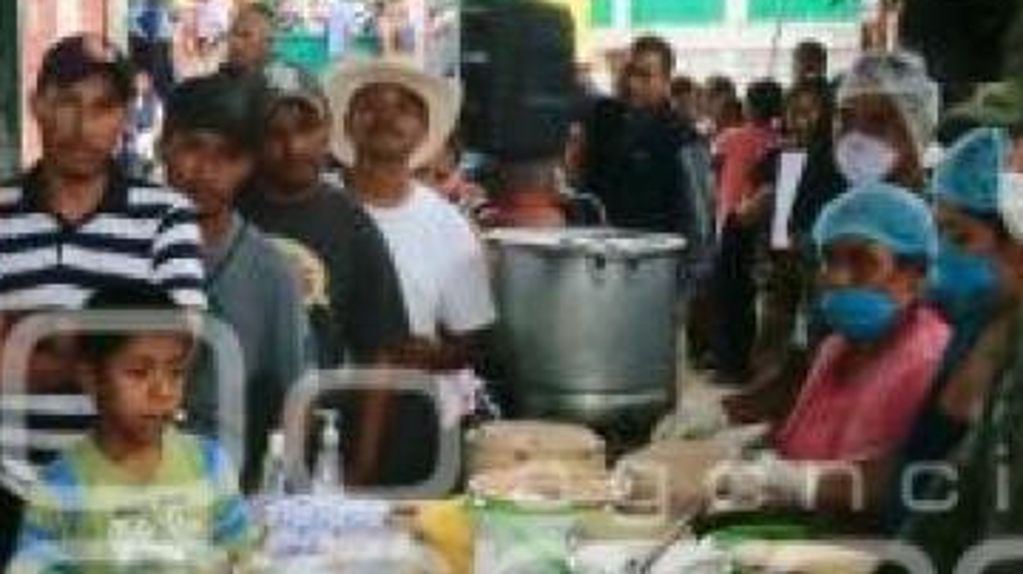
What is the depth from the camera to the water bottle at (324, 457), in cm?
497.3
